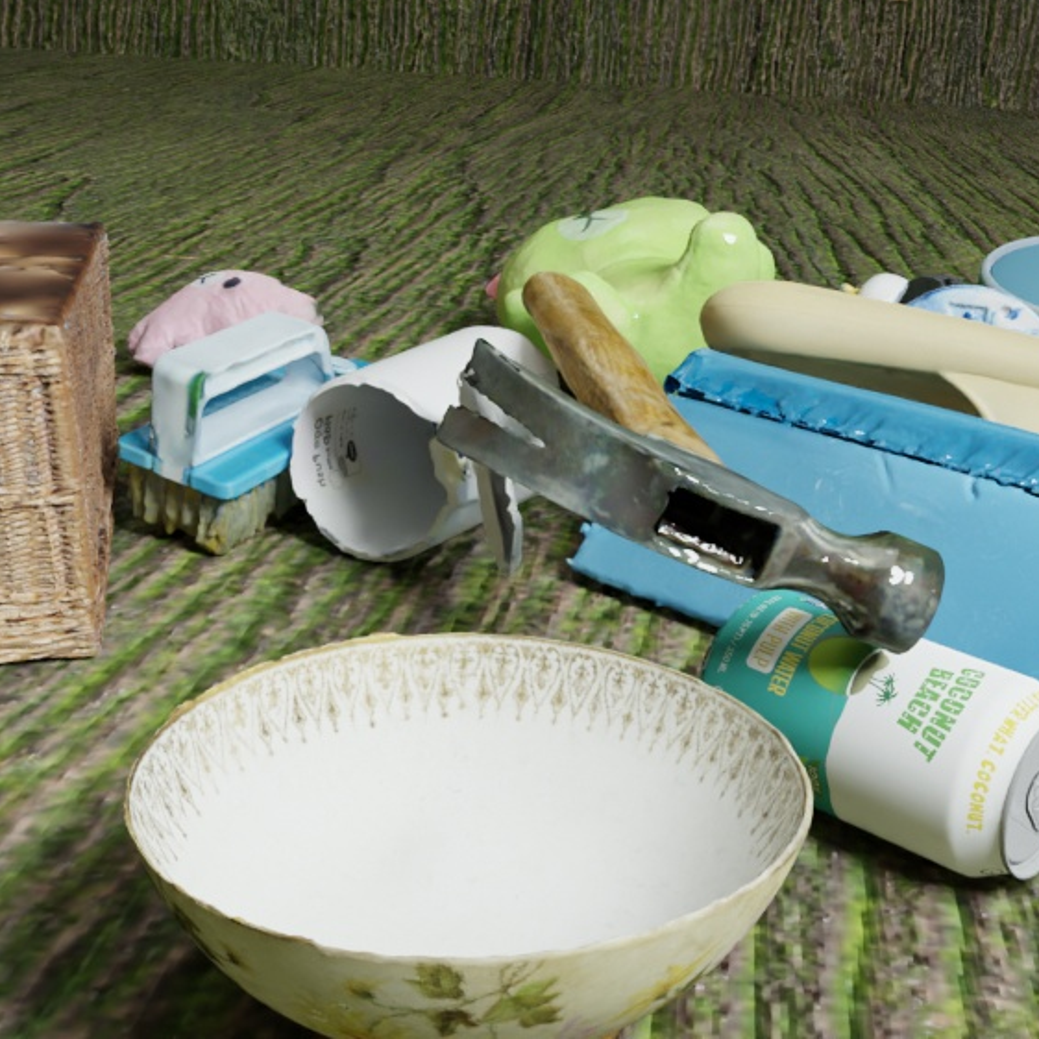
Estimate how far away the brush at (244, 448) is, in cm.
68.6
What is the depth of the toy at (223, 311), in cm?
89.2
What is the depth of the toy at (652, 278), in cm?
90.9
